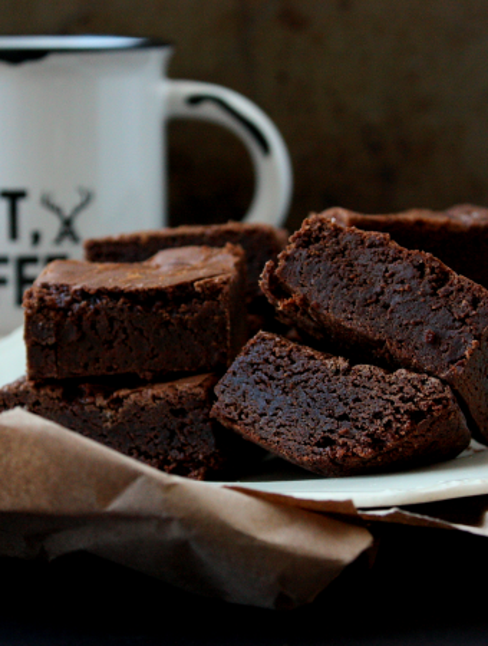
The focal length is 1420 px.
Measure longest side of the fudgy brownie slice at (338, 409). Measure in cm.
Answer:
~5.4 centimeters
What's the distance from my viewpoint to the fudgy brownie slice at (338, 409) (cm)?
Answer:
~29.7 centimeters
